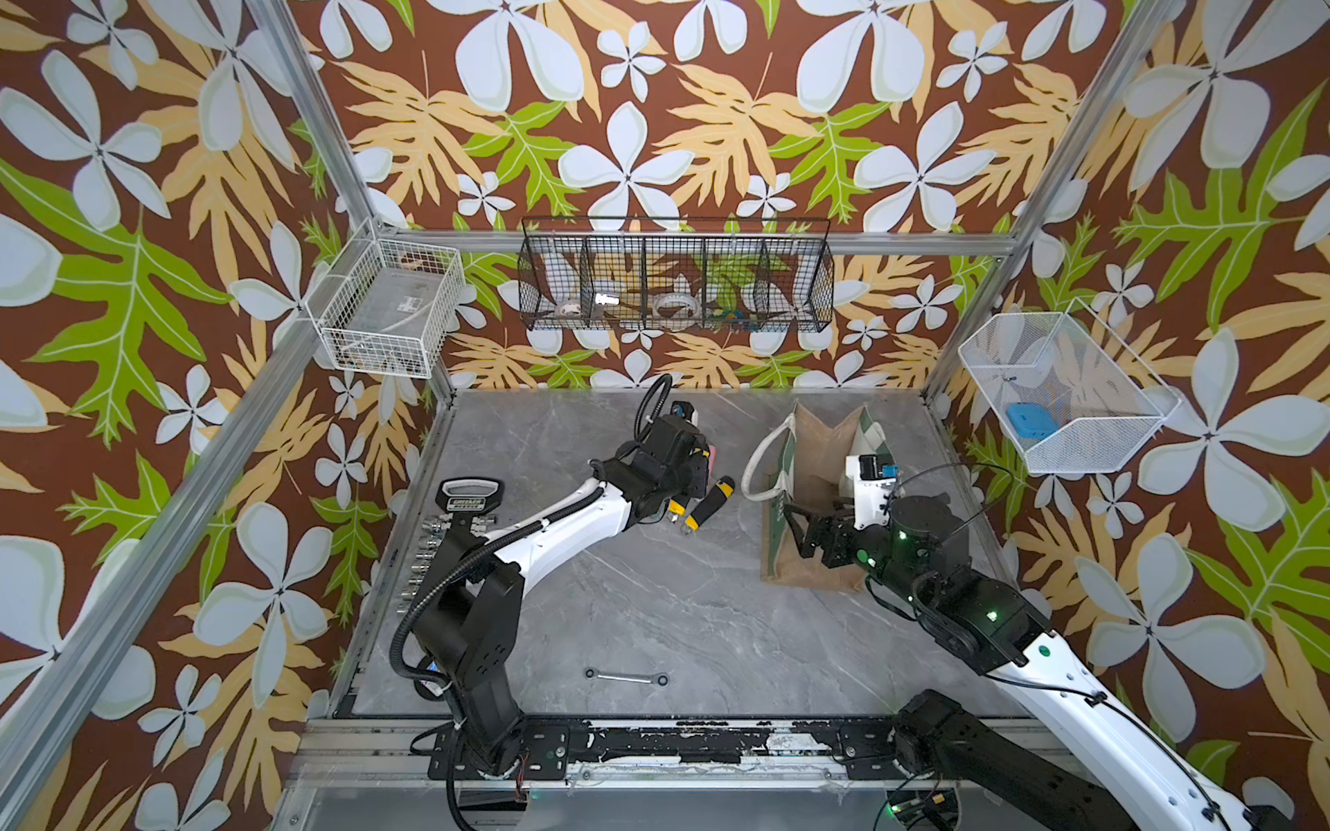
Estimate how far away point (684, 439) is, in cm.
67.9
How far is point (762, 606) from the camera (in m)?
0.900
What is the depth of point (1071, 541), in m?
0.833
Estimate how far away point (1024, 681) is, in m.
0.461
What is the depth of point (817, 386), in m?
1.269
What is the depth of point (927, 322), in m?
1.119
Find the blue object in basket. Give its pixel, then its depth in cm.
(1031, 421), 81.8 cm
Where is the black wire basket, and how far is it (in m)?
(717, 273), 0.979 m
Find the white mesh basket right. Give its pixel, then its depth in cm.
(1069, 395), 83.3 cm
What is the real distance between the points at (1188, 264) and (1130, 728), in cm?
58.2
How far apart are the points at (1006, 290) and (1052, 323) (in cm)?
17.3
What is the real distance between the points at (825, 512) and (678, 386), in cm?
70.0
